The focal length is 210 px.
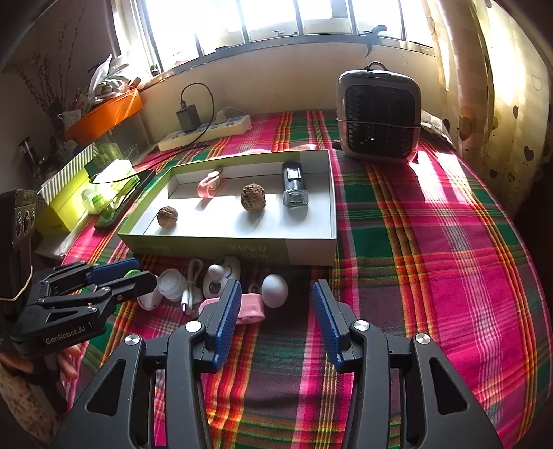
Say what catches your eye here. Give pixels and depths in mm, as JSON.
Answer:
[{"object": "pink clip", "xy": [251, 307], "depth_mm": 140}]

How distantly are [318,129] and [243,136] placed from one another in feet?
0.522

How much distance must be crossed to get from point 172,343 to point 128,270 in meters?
0.151

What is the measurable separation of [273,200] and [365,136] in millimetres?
152

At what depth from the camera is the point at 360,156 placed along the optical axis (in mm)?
272

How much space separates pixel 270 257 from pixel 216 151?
298 millimetres

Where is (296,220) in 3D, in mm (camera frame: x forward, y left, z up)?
(217, -22, 11)

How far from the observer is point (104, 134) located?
1.294ft

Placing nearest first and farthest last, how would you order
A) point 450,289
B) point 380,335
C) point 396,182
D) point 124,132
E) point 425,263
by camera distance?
point 380,335 < point 450,289 < point 425,263 < point 396,182 < point 124,132

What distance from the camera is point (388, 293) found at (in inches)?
5.77

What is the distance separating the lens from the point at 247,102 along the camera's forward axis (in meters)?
0.502

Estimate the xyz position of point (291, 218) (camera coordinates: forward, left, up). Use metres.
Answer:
(0.221, -0.017, 0.014)

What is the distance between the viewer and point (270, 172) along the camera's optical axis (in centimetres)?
28.0

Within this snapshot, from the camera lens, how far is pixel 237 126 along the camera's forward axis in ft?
1.383

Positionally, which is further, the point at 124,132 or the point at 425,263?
the point at 124,132

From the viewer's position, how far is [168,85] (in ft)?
1.517

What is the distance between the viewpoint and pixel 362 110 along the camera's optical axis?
22.2cm

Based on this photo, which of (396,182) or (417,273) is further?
(396,182)
